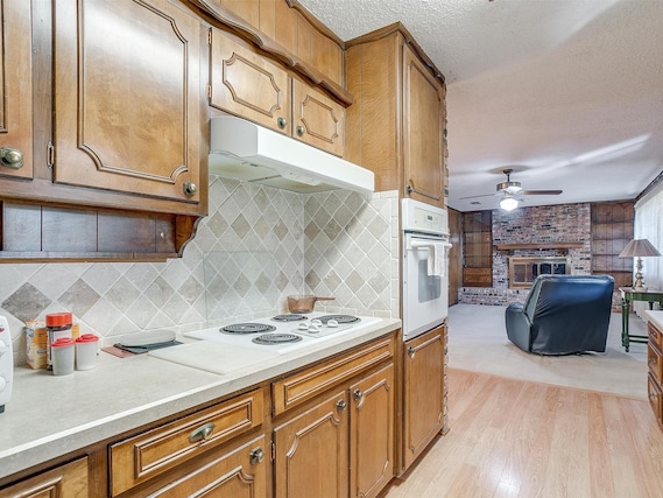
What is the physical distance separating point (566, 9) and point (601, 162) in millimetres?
3771

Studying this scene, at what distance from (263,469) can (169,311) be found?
76 centimetres

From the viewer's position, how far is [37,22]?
0.92 metres

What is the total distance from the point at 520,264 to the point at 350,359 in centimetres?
867

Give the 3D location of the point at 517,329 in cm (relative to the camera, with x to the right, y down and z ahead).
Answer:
(233, 101, 472)

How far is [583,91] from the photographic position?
275 centimetres

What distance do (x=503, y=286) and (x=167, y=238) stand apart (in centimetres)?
915

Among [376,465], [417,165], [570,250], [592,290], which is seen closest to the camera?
[376,465]

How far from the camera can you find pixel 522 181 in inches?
235

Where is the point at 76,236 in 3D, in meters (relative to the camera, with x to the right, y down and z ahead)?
(-0.79, -0.04, 1.14)

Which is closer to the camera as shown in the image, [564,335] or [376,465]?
[376,465]

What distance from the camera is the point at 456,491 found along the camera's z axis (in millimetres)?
1967

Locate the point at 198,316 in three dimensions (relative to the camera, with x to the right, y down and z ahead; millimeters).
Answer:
(-606, 308, 1693)

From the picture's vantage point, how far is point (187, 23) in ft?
4.16

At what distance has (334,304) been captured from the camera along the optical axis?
217 cm

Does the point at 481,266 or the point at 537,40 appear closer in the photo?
the point at 537,40

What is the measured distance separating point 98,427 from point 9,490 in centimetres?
15

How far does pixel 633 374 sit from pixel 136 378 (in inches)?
180

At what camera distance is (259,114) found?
5.06 feet

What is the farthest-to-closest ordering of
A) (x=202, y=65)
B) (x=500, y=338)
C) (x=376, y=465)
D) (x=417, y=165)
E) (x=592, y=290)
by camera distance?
(x=500, y=338) → (x=592, y=290) → (x=417, y=165) → (x=376, y=465) → (x=202, y=65)

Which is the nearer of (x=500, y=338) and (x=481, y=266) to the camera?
(x=500, y=338)

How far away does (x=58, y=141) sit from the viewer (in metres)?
0.96

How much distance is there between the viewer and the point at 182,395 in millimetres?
912
